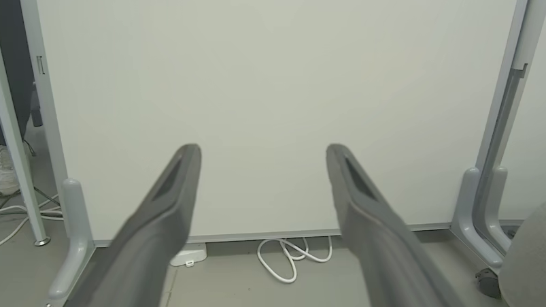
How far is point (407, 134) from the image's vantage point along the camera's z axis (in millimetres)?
774

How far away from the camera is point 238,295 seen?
30.48 inches

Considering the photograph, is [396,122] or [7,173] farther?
[7,173]

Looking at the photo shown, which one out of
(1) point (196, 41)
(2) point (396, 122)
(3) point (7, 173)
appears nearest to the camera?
(1) point (196, 41)

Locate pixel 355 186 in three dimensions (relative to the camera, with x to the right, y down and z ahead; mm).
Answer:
(21, 9, 87)

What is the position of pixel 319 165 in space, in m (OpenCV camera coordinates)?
(0.112, 0.026, 0.784)

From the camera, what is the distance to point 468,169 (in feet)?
2.732

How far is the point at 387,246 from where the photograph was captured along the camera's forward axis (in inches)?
2.71

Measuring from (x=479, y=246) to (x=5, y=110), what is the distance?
122.2 cm

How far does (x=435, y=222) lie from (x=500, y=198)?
181mm

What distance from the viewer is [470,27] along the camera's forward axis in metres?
0.682

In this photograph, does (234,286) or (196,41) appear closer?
(196,41)

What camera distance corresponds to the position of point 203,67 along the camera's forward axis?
0.665 m

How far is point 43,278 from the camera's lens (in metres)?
0.806

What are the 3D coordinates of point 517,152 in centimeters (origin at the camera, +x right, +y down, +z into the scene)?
(62.4, -0.2, 83.1)

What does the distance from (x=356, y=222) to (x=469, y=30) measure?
0.778 meters

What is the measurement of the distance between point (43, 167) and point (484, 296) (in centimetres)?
148.6

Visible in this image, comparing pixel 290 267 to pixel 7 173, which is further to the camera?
pixel 7 173

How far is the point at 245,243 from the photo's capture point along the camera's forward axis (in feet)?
3.071

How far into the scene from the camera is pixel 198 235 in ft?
2.718

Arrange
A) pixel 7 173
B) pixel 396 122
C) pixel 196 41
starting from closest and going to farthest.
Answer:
pixel 196 41
pixel 396 122
pixel 7 173

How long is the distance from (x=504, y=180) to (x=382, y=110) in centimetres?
40.8
